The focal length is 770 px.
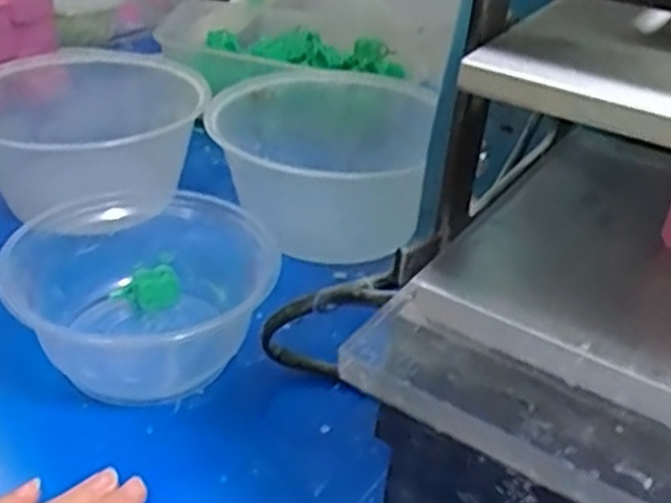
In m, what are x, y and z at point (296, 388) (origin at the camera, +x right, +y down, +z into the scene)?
(-0.020, 0.070, 0.395)

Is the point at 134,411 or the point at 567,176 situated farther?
the point at 134,411

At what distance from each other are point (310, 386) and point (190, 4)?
0.462m

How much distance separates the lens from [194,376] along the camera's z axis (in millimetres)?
382

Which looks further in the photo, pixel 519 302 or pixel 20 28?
pixel 20 28

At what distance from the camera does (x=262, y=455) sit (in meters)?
0.352

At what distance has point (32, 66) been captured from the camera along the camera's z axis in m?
0.555

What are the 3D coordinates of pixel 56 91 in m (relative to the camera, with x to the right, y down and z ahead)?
(-0.220, -0.126, 0.589)

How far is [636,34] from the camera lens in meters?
0.202

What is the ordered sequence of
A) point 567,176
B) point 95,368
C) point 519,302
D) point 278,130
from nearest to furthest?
point 519,302, point 567,176, point 95,368, point 278,130

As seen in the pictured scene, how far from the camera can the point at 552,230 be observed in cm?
24.4

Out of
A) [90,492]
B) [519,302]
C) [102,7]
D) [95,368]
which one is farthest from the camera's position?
[102,7]

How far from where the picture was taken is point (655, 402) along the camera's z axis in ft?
0.600

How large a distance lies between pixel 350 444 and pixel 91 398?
127mm

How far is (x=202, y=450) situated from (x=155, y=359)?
0.162ft

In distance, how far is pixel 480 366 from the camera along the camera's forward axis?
0.218 meters

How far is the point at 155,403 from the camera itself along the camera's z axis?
37.3cm

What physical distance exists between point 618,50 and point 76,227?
31.0 cm

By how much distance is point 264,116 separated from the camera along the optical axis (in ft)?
1.829

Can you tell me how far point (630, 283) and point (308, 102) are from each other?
1.235 ft

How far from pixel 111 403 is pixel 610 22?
280 millimetres

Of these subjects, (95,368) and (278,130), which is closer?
(95,368)

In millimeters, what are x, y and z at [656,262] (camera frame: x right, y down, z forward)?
(95, 3, 233)
